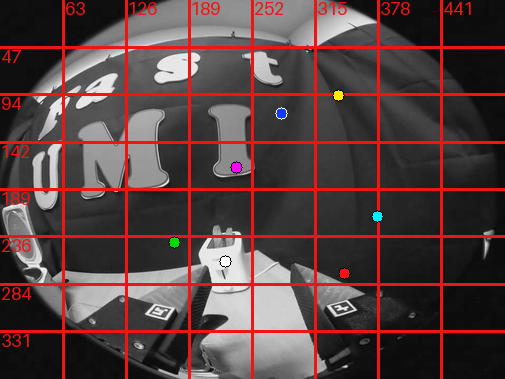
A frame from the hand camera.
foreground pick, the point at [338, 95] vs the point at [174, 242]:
The point at [174, 242].
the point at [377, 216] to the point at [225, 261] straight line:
55.6 centimeters.
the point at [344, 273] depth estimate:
54.6 centimeters.
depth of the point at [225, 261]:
38.2 centimeters.
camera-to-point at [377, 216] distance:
49.7 centimeters.
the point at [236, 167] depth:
58.1 centimeters.
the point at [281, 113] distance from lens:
63.9 centimeters.
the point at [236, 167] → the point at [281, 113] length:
33.7 centimeters.
